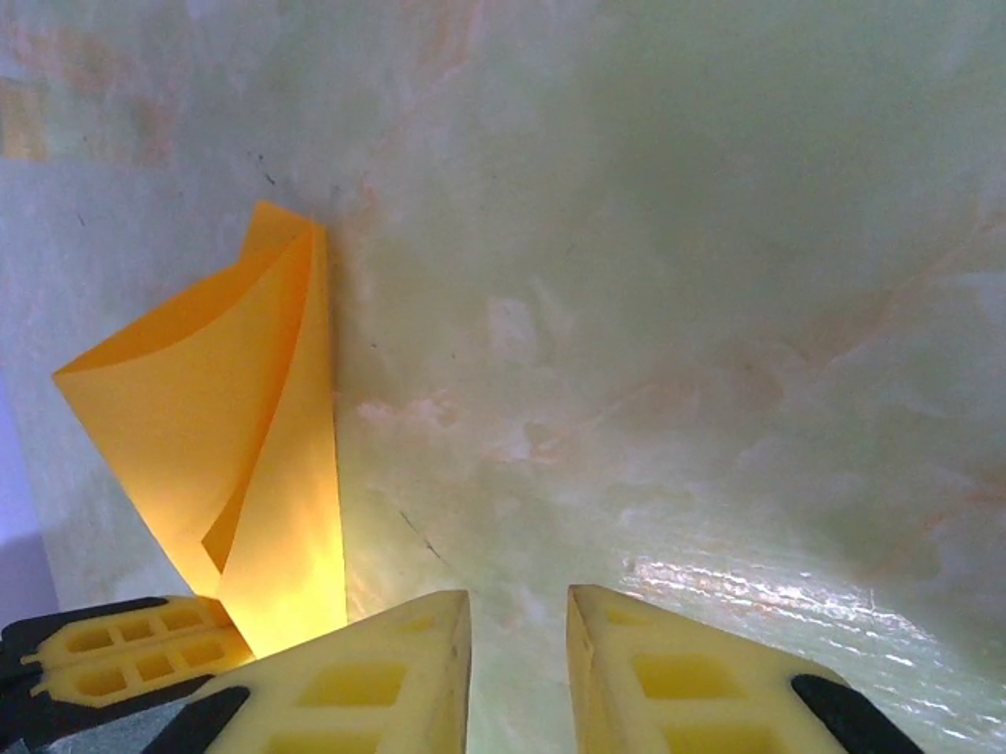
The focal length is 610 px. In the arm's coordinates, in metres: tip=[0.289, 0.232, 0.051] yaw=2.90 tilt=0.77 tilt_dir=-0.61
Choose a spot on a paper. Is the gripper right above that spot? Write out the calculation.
Paper: at (245, 525)
Where the gripper would land: (650, 532)
Gap right in the image ≈ -0.110 m
Gap up in the image ≈ -0.017 m
Image right, in the arm's axes = (cos(yaw), sin(yaw)) = (cos(2.90), sin(2.90)) = (-0.971, 0.239)
Image up, in the arm's axes = (-sin(yaw), cos(yaw)) = (-0.239, -0.971)
Move = gap right × image right + gap up × image up = -0.110 × (-0.971, 0.239) + (-0.017) × (-0.239, -0.971) = (0.111, -0.010) m
Goal = tip + move = (0.289, 0.232) + (0.111, -0.010) = (0.400, 0.222) m
Length of the move = √(0.111² + (-0.010)²) = 0.111 m
Lined up (within 0.02 m)? 0.111 ≥ 0.02, so no
